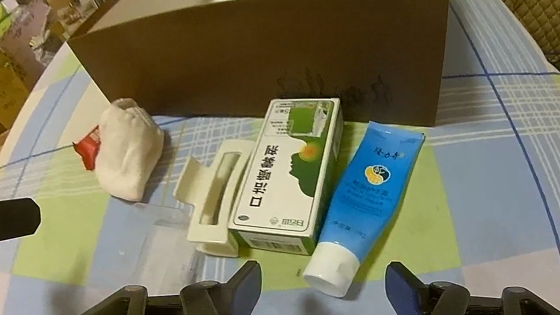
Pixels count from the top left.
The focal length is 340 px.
Q: Does a 10 cm opening suffice to grasp the blue tube near (364, 198) across its width?
a: No
b: Yes
A: b
Q: i need the depth for the blue tube near (364, 198)
a: 7.1 cm
b: 22.1 cm
c: 10.4 cm
d: 15.1 cm
A: b
Q: From where this photo was taken, how far away is the brown box near (277, 45)?
a: 7.7 cm
b: 12.9 cm
c: 21.9 cm
A: c
Q: How far do you reckon the blue tube near (364, 198) is from the brown box near (277, 45)?
a: 121.8 cm
b: 12.0 cm
c: 56.2 cm
d: 25.9 cm
A: b
Q: distance from camera to the worktop near (505, 191)?
a: 13.7 cm
b: 21.8 cm
c: 34.6 cm
A: b
